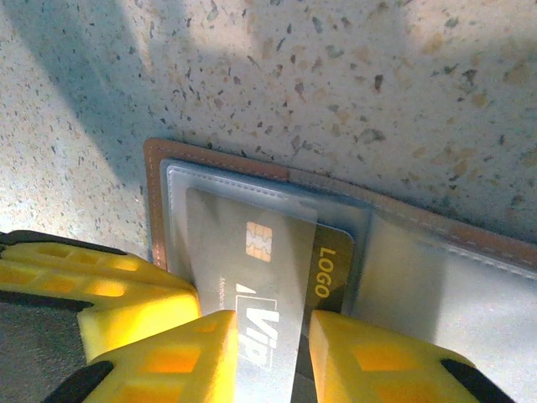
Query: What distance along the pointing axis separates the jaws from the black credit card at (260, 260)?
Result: Approx. 1 centimeter.
